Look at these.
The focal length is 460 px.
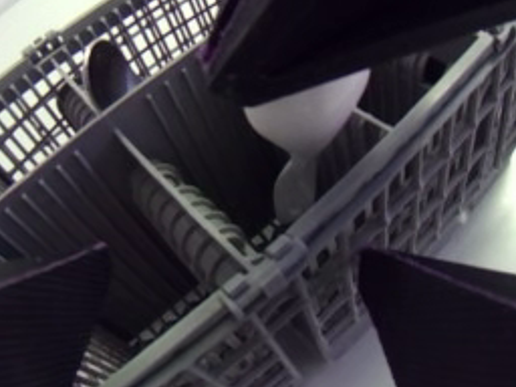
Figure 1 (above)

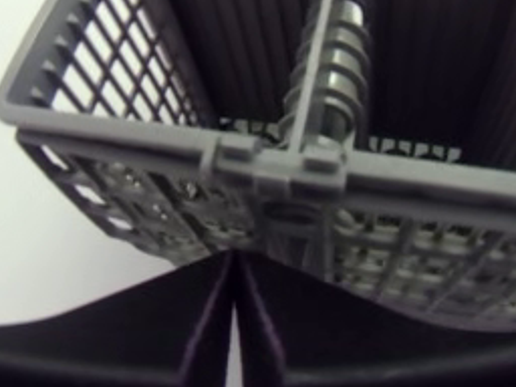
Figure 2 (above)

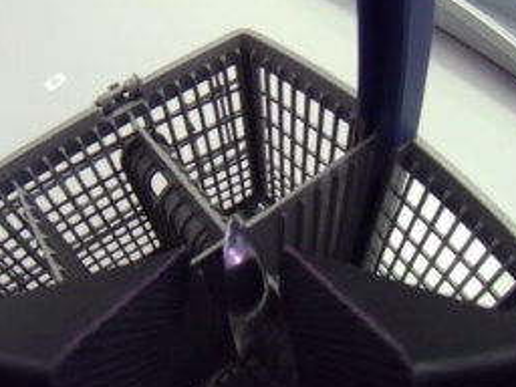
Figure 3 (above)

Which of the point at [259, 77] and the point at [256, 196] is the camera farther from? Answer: The point at [256, 196].
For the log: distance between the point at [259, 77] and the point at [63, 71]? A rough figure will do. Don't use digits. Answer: Twenty-four centimetres.
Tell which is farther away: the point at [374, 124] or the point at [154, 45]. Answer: The point at [154, 45].
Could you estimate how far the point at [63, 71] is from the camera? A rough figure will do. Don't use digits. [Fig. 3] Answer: Thirty-five centimetres.
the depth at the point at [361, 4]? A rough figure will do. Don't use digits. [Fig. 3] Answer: Ten centimetres.
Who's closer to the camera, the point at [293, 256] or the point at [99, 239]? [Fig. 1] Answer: The point at [293, 256].
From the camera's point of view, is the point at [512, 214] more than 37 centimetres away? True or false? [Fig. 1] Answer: False.
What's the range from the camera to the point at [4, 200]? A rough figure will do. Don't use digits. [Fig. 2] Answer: Twenty-one centimetres.
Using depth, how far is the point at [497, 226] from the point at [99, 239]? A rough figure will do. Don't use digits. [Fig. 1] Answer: Eighteen centimetres.
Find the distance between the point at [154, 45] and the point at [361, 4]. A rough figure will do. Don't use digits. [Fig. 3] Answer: Twenty-nine centimetres.
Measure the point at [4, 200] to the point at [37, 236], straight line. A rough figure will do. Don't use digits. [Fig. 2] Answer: Three centimetres.
